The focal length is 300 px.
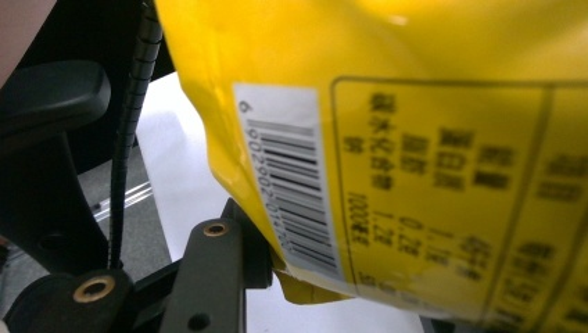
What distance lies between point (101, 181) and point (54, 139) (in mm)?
1075

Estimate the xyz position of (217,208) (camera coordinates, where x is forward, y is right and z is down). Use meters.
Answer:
(0.219, -0.055, 0.030)

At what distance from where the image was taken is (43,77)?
9.26 inches

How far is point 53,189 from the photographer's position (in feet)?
0.88

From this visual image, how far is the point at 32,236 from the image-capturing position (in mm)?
287

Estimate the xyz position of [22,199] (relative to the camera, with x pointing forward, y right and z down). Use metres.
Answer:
(0.256, -0.231, 0.027)

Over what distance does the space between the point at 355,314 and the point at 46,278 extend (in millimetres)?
241

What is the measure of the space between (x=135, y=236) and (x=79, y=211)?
0.86 meters

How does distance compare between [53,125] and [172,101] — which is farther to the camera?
[172,101]

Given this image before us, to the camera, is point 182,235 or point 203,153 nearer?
point 182,235

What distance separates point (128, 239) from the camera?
3.479 ft

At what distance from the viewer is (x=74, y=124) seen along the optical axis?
0.21 meters

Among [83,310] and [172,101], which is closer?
[83,310]

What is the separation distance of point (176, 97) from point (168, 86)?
33mm

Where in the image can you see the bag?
(416, 139)

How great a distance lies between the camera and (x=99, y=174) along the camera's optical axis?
3.850 feet

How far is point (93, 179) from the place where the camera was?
115.9 cm

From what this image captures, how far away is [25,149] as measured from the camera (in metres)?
0.23
